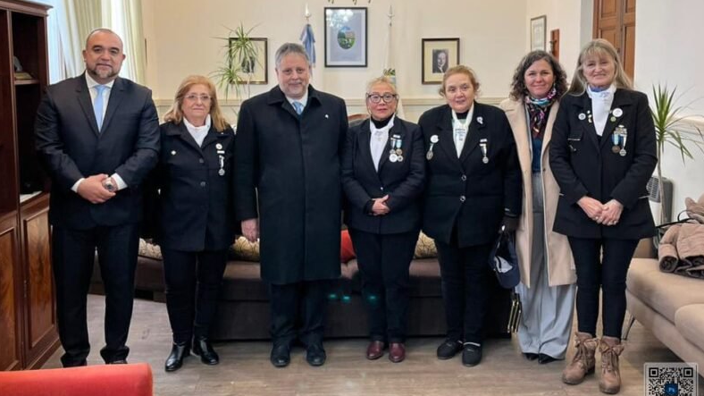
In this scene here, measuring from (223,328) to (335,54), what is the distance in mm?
5752

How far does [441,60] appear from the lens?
30.4 ft

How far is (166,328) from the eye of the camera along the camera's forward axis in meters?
4.28

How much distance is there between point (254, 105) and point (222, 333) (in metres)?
1.25

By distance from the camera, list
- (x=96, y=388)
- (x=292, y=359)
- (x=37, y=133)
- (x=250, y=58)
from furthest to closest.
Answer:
(x=250, y=58) > (x=292, y=359) > (x=37, y=133) > (x=96, y=388)

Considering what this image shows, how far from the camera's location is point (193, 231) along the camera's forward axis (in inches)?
136

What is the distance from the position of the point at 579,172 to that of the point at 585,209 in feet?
0.57

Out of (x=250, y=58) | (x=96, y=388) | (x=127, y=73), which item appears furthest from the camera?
(x=250, y=58)

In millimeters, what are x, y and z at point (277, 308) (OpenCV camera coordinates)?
(-363, 539, 3714)

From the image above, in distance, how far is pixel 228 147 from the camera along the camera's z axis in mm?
3549

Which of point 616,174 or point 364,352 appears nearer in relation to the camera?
point 616,174

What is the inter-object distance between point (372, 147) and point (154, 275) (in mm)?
1699

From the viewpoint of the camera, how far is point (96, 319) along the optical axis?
14.5 feet

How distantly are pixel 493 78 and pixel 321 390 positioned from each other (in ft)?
21.6

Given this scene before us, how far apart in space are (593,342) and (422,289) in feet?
3.03

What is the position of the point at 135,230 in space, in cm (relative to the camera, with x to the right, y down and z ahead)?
(-95, 14, 335)

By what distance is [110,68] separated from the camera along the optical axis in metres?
3.27

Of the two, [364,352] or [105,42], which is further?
[364,352]

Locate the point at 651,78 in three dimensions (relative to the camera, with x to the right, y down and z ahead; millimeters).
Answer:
(2274, -908, 5798)

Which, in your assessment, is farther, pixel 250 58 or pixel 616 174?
pixel 250 58

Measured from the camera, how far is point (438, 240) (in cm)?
359

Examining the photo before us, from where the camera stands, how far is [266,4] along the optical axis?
909cm

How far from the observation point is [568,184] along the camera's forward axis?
3.28 meters
